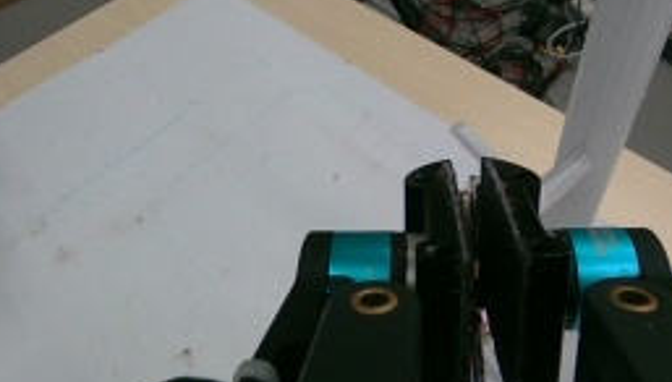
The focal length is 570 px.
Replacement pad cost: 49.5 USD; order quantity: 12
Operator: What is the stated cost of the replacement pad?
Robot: 49.5 USD
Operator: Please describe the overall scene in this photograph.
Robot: A black gripper with bright blue-green bands is seen over a light wooden table, most of which is covered by a white sheet bearing faint lines and small marks. A pale upright post with a peg-like bar stands to the right of the scene. Beyond the edge of the table, a tangle of dark and coloured cables is visible.
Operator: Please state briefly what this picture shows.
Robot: The picture shows a black gripper with blue-green bands above a table covered by a large white sheet, with a pale upright post nearby.
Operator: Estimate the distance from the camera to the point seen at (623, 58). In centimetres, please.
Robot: 14.3 cm
